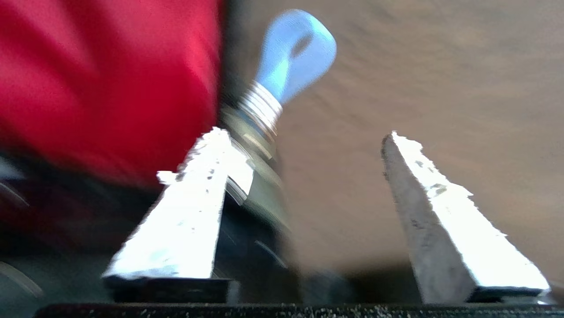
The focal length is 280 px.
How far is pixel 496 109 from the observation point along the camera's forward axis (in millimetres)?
312

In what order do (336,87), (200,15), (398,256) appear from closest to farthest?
(200,15)
(336,87)
(398,256)

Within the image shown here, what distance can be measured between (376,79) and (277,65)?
0.095 metres

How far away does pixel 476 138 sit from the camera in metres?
0.338

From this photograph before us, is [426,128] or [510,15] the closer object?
[510,15]

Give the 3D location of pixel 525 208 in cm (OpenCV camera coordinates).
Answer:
(39.0, 7.7, 45.8)

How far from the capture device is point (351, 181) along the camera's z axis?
358 mm

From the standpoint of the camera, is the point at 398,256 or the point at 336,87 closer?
the point at 336,87

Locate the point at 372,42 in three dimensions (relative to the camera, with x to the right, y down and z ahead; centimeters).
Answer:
(7.5, -10.0, 24.1)

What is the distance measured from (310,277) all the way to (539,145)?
40.1 centimetres

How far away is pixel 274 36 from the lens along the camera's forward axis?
22.7 centimetres

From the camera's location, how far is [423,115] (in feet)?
0.990

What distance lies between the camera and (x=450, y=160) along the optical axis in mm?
357

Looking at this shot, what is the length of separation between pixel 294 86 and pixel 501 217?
44.2 centimetres

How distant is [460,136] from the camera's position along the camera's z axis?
0.332 meters

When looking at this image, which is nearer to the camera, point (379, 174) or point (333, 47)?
point (333, 47)

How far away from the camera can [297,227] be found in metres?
0.410

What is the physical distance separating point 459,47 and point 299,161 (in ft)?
0.615

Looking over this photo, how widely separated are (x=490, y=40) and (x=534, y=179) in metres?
0.272

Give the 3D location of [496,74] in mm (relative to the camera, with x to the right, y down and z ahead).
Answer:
(210, -85, 280)

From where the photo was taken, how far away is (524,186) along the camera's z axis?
0.419 metres

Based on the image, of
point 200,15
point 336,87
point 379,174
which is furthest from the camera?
point 379,174

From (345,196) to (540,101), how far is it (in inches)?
9.46
